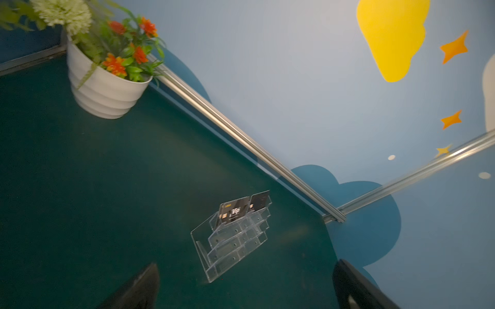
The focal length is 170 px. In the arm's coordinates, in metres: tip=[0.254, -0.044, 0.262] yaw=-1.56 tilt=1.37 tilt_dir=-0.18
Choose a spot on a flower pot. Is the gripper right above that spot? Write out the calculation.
Flower pot: at (105, 91)
Spot straight below the gripper: below the image
Error right in the image ≈ -0.164 m
Error up in the image ≈ 0.256 m
Image right, in the arm's axes = (cos(yaw), sin(yaw)) = (cos(-1.56), sin(-1.56)) = (0.011, -1.000)
Image up, in the arm's axes = (-sin(yaw), cos(yaw)) = (1.000, 0.011)
Move = error right × image right + error up × image up = -0.164 × (0.011, -1.000) + 0.256 × (1.000, 0.011) = (0.254, 0.167) m
Goal = tip + move = (0.254, -0.044) + (0.254, 0.167) = (0.508, 0.123) m
Distance to move = √(0.254² + 0.167²) = 0.304 m
Lined up (within 0.02 m)? 0.304 ≥ 0.02, so no
